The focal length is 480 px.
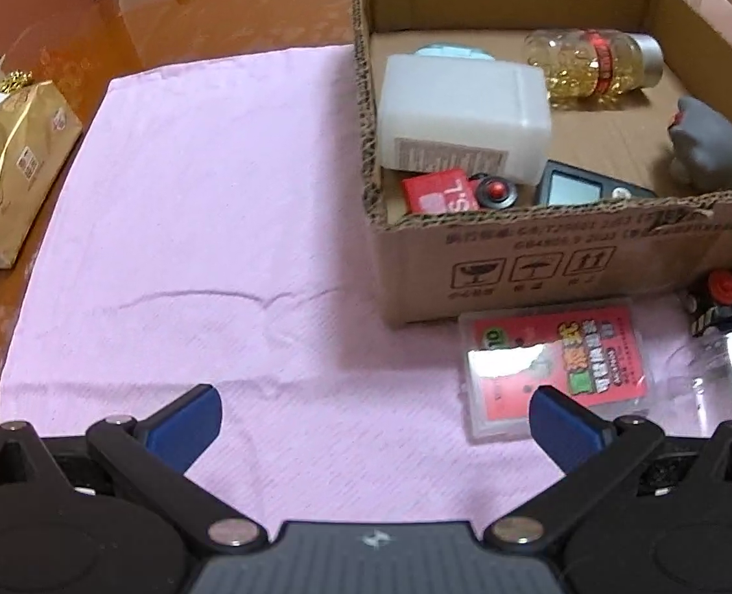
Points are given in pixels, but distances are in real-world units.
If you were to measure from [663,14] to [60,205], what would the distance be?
480mm

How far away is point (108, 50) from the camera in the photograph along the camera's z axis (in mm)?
389

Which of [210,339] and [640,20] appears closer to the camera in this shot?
[210,339]

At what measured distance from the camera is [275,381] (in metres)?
0.213

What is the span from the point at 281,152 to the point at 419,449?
191 millimetres

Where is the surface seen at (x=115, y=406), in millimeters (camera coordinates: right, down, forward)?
(-122, 54, 209)

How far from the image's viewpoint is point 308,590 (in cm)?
5.1

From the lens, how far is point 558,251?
6.85 inches

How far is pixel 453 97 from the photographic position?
0.700ft

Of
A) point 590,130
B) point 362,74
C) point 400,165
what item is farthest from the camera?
point 590,130

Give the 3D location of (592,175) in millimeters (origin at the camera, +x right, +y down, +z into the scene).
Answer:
(120, -64, 230)

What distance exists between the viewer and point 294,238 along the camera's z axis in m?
0.250

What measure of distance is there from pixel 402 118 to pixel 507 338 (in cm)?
11.0

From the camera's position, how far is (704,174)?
0.202 m

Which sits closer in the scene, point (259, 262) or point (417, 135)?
point (417, 135)

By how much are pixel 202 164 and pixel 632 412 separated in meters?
0.277

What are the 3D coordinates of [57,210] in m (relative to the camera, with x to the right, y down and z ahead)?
(-0.212, -0.057, 0.279)

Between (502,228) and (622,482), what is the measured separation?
0.102 meters

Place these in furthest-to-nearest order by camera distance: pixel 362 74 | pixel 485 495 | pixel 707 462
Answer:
pixel 362 74, pixel 485 495, pixel 707 462

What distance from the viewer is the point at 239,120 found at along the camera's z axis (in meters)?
0.303

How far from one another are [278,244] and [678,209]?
190 millimetres

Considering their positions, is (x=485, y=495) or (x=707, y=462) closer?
(x=707, y=462)

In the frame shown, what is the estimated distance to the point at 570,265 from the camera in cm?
18.4
